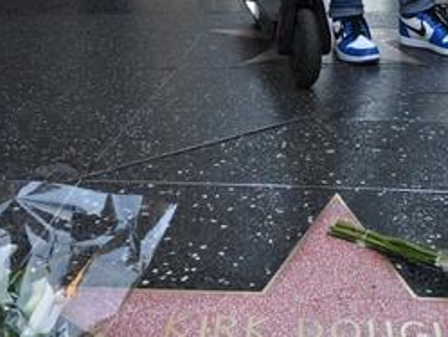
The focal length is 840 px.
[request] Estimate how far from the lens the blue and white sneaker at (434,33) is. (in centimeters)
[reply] 247.1
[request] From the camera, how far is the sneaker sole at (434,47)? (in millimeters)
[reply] 2490
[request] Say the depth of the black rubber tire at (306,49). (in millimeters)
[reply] 2085
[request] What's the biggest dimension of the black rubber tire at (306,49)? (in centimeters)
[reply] 19.8
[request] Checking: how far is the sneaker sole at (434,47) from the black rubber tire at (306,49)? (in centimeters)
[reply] 56.3
